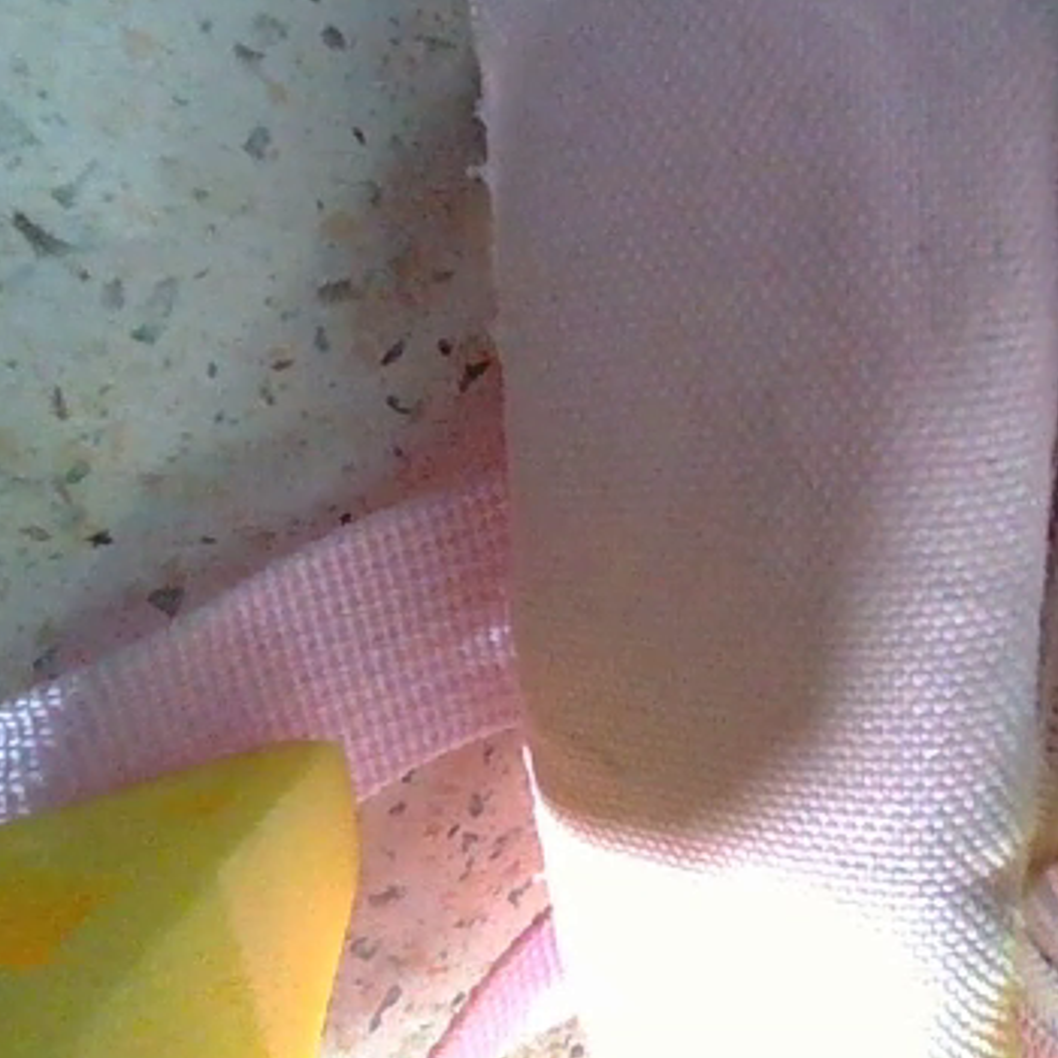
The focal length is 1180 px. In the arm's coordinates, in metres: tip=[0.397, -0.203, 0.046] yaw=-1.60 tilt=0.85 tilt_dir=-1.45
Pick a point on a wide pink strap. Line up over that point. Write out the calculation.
Wide pink strap: at (778, 385)
Going straight down, the gripper lands at: (705, 814)
Offset right in the picture ≈ 0.000 m
Offset up in the picture ≈ 0.038 m
Picture right, in the arm's axes = (cos(yaw), sin(yaw)) = (cos(-1.60), sin(-1.60)) = (-0.029, -1.000)
Picture up, in the arm's axes = (-sin(yaw), cos(yaw)) = (1.000, -0.029)
Move = offset right · picture right + offset up · picture up = 0.000 · (-0.029, -1.000) + 0.038 · (1.000, -0.029) = (0.038, -0.001) m
Target = tip + move = (0.397, -0.203) + (0.038, -0.001) = (0.435, -0.204) m
Length of the move = √(0.038² + (-0.001)²) = 0.038 m
Lined up to begin with (within 0.02 m)? 0.038 ≥ 0.02, so no
